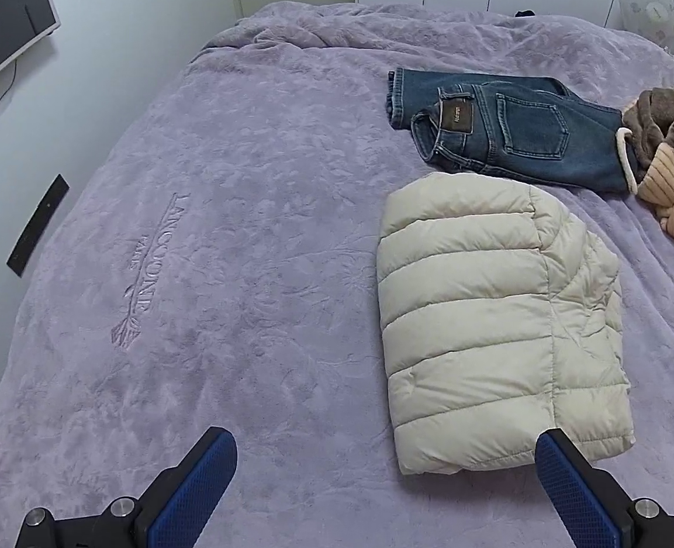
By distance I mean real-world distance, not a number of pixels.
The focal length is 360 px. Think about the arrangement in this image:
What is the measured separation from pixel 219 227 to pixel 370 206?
0.656 ft

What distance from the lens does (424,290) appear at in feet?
0.97

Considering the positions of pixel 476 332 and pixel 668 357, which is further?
pixel 668 357

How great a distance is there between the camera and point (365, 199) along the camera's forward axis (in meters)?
0.47

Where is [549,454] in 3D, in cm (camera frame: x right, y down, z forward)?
(6.3, 5.3, 8.4)

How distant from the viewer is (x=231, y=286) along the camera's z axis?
40.6 centimetres

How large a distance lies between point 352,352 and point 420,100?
1.534 feet

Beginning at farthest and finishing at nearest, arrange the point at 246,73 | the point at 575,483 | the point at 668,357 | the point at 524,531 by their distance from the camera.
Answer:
the point at 246,73
the point at 668,357
the point at 524,531
the point at 575,483

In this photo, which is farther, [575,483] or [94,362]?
[94,362]

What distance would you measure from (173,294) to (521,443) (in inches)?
15.63

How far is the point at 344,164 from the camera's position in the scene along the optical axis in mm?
518

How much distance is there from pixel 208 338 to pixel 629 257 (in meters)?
0.58

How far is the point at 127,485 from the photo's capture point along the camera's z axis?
0.29 metres

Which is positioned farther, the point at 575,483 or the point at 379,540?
the point at 379,540

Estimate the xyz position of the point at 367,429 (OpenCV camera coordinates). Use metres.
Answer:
(0.026, 0.142, 0.310)

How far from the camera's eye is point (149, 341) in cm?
37.8

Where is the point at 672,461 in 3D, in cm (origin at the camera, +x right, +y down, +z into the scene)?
(35.4, 18.7, 21.9)

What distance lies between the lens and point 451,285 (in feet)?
0.94

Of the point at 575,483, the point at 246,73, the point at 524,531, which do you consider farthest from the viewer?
the point at 246,73

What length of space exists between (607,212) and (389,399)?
46.6 cm

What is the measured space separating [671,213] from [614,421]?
0.47m

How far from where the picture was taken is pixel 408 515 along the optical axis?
0.851 feet

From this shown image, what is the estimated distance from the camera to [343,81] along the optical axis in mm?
679
